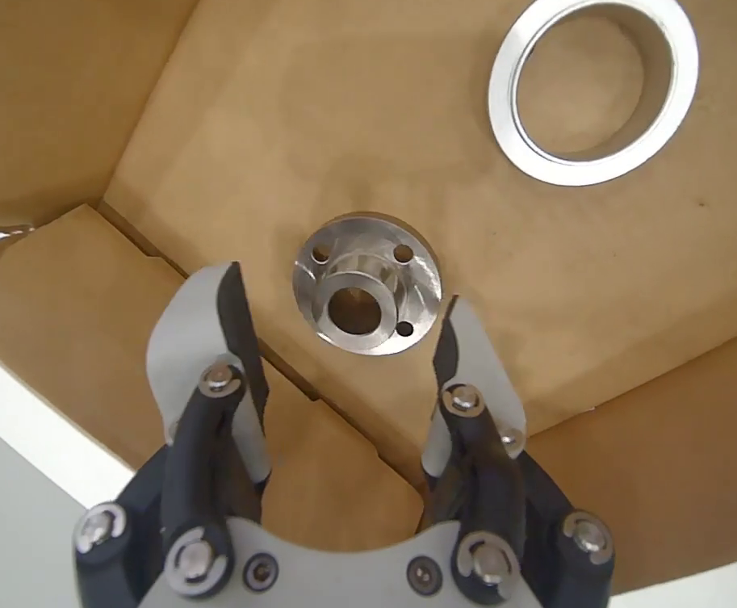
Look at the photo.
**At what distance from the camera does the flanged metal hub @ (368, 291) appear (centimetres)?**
12.6

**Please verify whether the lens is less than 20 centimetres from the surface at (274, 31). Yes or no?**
Yes

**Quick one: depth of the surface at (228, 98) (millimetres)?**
126

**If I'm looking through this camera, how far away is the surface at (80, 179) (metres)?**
0.139

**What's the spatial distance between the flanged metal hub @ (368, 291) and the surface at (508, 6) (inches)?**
3.4

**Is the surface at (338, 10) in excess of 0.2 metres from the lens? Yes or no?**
No

